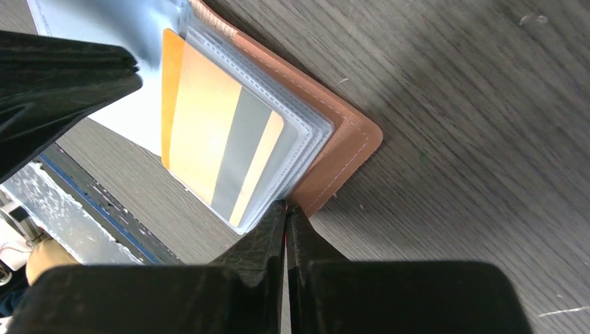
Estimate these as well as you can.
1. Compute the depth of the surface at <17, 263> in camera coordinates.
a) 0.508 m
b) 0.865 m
b)
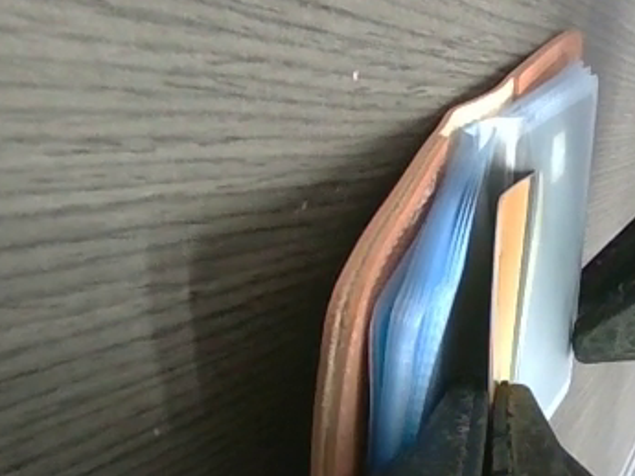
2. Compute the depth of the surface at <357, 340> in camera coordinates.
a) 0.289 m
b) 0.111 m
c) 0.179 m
b)
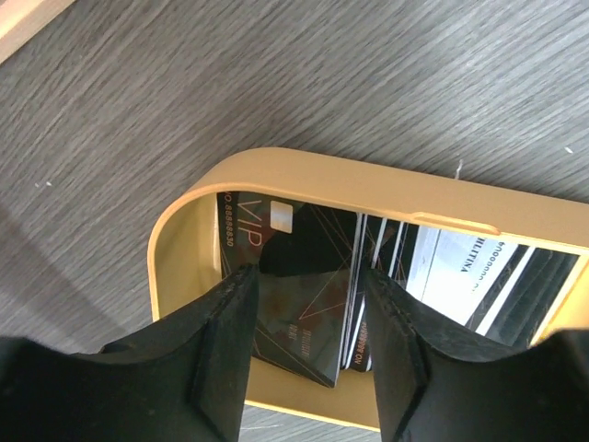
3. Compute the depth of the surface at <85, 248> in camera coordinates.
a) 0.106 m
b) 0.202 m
b)
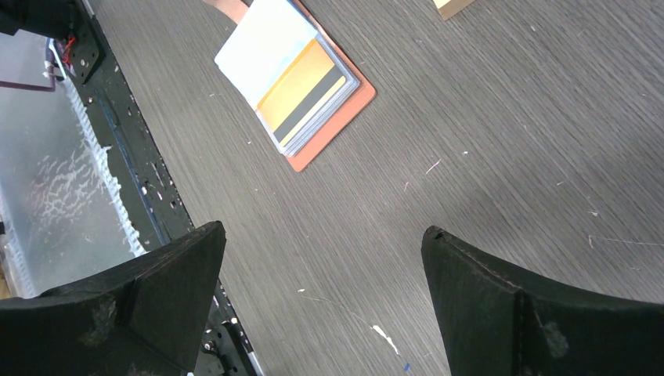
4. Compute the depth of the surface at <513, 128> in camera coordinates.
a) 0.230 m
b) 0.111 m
a)
